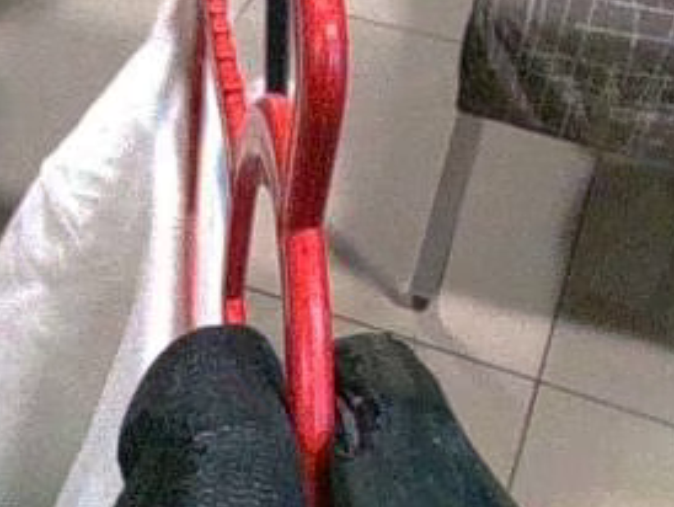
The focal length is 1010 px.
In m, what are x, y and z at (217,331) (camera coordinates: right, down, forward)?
(-0.011, 0.007, 0.087)

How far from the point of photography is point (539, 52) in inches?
36.30

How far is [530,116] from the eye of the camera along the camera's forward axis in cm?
97.3

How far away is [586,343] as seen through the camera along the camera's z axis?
1199mm

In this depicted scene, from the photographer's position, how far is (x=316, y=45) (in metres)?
0.072

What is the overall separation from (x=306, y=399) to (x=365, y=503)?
13mm

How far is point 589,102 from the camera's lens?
95.0 cm

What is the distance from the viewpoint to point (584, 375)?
116.7 cm

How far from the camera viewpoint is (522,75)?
941 mm

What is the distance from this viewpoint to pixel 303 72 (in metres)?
0.073

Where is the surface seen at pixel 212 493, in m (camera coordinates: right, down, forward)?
(-0.008, 0.016, 0.065)

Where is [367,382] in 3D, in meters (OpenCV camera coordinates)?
(0.002, 0.011, 0.081)

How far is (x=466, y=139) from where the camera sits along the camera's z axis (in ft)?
3.320

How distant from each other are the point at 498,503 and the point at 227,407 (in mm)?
21
